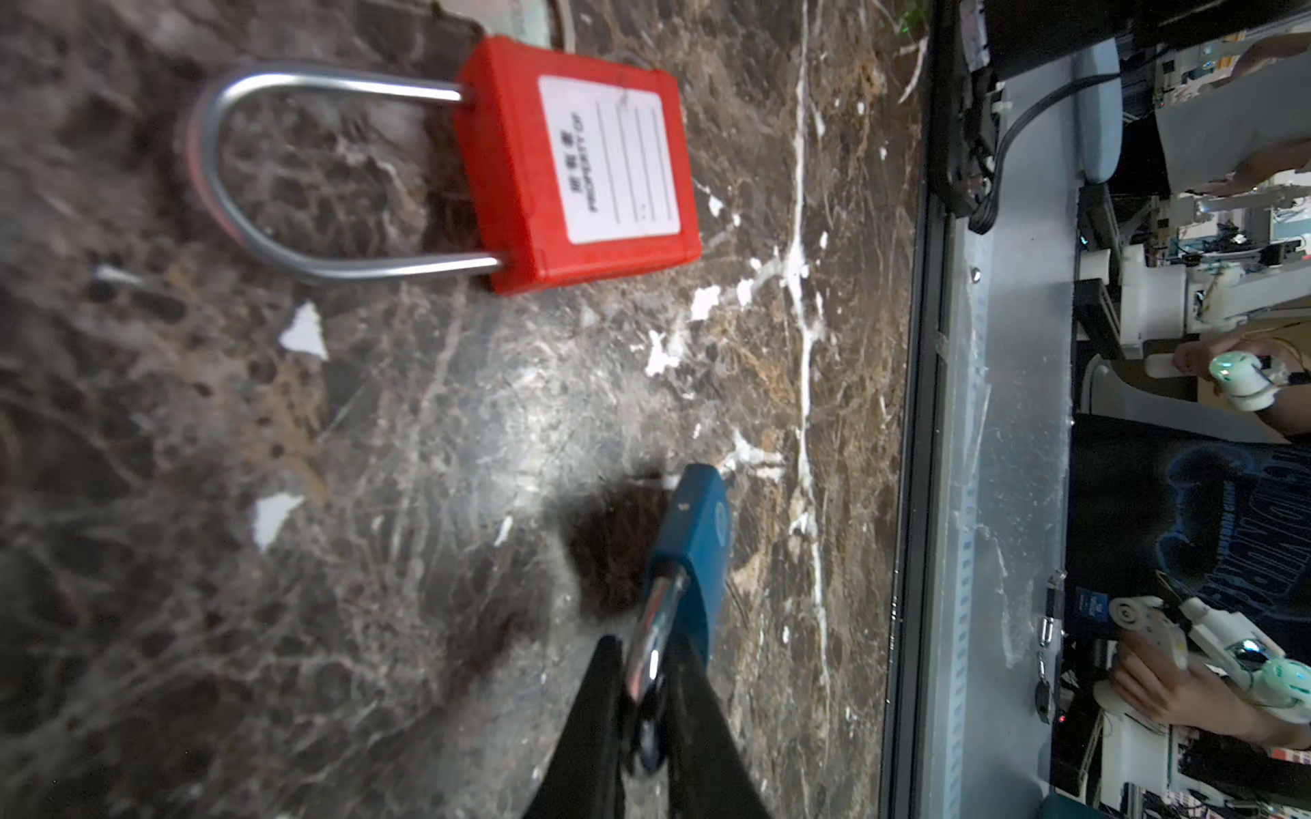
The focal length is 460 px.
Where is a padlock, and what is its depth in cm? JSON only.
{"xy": [571, 138], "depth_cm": 8.5}
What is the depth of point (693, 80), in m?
0.134
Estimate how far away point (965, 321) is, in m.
0.288
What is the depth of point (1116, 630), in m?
0.715
